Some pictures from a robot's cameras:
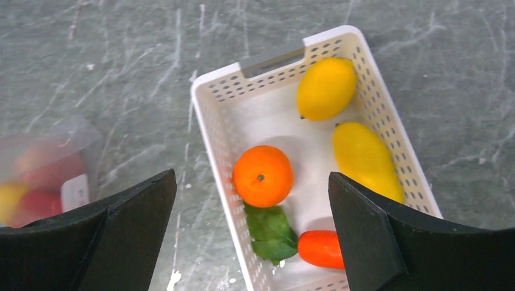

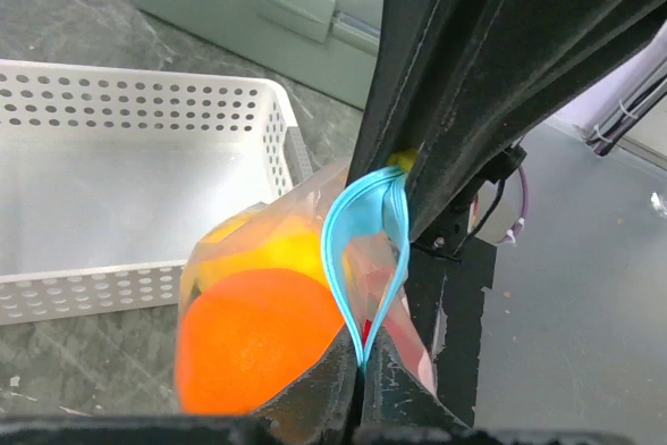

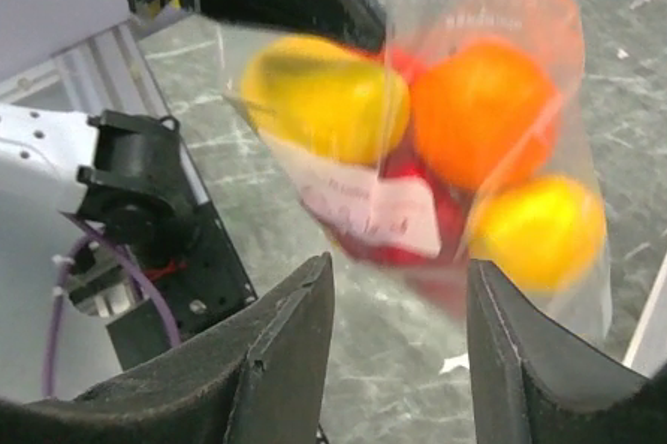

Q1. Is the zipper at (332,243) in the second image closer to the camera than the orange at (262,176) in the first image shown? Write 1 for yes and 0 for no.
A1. 1

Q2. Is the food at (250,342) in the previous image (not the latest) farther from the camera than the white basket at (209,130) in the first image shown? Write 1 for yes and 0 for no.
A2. 0

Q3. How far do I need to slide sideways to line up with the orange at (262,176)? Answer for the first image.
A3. Right by 0.006 m.

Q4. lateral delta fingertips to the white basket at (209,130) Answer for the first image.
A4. Left by 0.057 m.

